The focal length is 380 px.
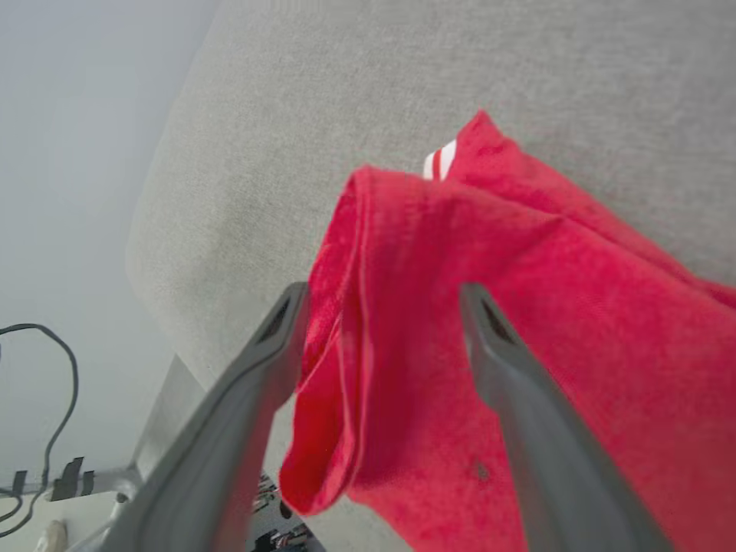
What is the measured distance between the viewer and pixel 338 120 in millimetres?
252

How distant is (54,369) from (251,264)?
0.74 meters

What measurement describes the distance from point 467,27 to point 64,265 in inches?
29.09

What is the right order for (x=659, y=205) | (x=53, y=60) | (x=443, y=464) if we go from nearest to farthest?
(x=659, y=205) → (x=443, y=464) → (x=53, y=60)

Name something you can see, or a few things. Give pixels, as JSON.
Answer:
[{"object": "shirt", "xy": [579, 322]}]

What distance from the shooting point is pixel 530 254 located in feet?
0.47

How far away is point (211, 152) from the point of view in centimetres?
35.4

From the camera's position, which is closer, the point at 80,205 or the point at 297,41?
the point at 297,41

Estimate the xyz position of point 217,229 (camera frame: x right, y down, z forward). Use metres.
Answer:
(-0.127, -0.039, 0.320)

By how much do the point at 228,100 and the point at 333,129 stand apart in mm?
169

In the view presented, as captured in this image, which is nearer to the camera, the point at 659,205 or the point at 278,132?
the point at 659,205

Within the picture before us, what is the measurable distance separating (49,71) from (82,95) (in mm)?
44

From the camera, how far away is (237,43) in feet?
1.27

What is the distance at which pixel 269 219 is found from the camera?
27.6cm

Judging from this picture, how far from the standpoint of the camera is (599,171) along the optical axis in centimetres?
14.8

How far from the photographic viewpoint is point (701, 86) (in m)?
0.13

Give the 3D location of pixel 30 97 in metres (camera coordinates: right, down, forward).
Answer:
(-0.462, -0.244, 0.504)

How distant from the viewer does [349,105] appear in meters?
0.25
